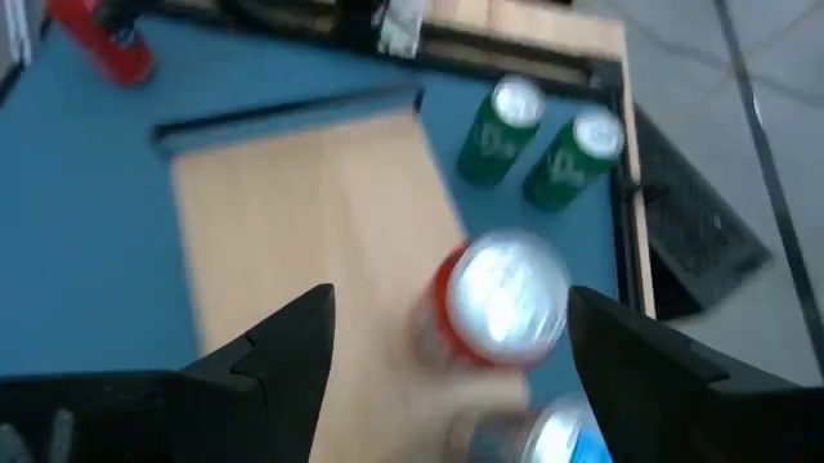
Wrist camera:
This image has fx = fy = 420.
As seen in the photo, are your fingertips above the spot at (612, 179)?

no

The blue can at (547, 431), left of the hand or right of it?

right

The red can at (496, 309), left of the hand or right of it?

right

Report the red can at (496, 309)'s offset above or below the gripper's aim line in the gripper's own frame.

3.8 centimetres down

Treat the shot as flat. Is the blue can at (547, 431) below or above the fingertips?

below

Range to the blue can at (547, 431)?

roughly 15.2 centimetres

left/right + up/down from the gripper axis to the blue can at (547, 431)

3.8 centimetres right / 6.6 centimetres down

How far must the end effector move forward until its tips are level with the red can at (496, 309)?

roughly 6.1 centimetres

